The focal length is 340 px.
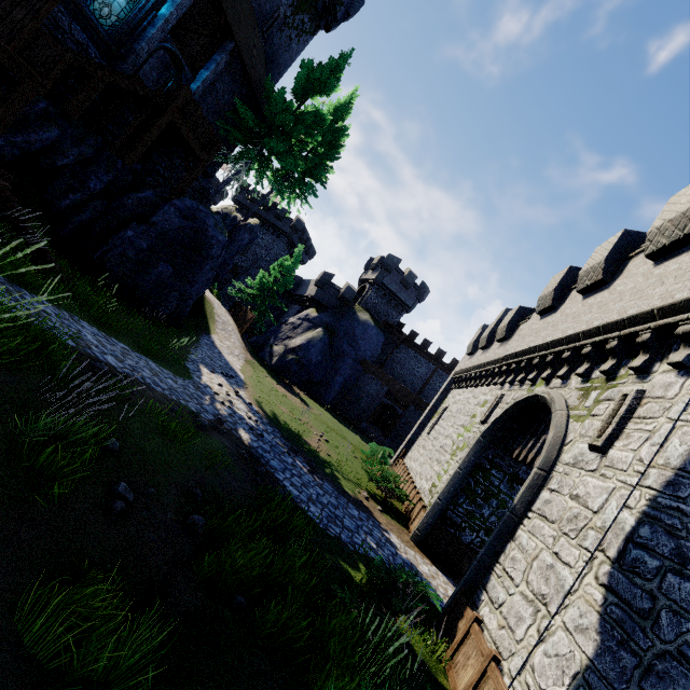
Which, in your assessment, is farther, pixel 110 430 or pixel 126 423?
pixel 126 423

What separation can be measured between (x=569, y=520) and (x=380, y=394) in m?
27.2

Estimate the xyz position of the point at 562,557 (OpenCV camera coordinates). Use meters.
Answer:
(3.80, 3.72, 6.04)

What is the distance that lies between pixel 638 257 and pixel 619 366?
3.83 meters

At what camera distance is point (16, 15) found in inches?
332

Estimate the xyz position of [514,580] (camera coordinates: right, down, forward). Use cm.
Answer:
(331, 460, 673)

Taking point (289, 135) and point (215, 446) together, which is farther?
point (289, 135)

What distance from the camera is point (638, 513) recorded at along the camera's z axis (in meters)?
5.29

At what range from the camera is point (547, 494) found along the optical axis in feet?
24.7

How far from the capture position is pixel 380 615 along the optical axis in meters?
6.09

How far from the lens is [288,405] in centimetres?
1998

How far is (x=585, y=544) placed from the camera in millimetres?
5758

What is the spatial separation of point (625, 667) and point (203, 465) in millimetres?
6905

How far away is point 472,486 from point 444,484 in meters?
1.01

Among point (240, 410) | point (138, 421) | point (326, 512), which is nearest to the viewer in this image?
point (138, 421)

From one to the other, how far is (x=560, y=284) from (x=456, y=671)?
41.7 ft

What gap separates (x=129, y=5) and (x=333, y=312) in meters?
25.9

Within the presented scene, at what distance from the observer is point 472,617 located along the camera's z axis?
6801 millimetres

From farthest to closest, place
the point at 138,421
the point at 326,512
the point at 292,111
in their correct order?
the point at 292,111, the point at 326,512, the point at 138,421

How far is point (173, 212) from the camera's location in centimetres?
1652

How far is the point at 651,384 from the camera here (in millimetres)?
6797

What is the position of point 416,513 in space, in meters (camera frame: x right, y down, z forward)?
(2.87, 6.74, 13.79)

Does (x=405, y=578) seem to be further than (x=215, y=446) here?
No
